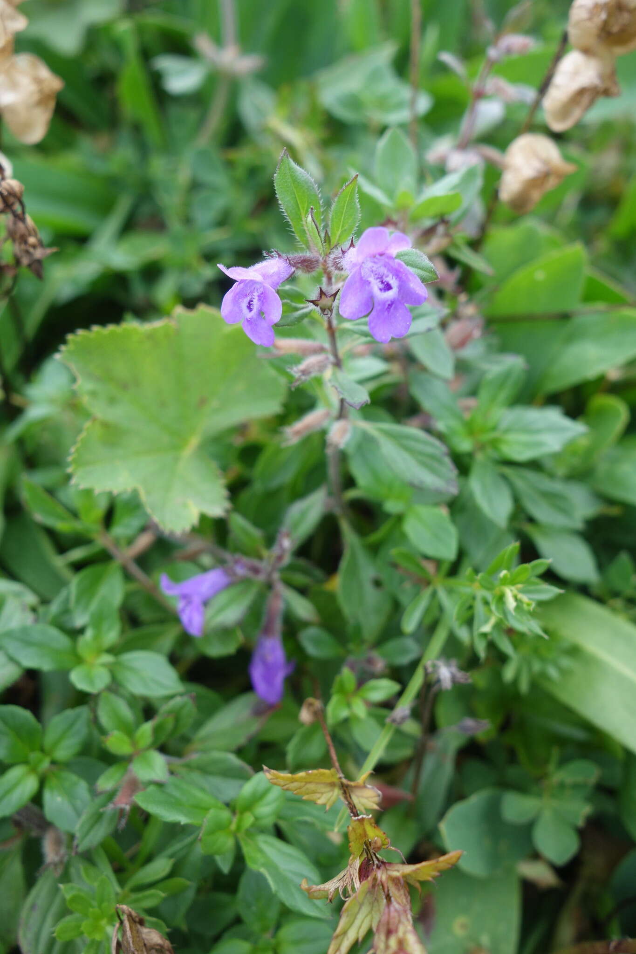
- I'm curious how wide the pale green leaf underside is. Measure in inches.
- Approximately 1.2 inches.
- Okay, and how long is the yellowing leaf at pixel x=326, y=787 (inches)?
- Approximately 0.5 inches.
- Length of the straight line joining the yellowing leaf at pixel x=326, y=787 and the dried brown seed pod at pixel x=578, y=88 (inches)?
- Approximately 4.0 inches.
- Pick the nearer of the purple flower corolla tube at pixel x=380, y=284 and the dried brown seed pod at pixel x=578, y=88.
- The purple flower corolla tube.
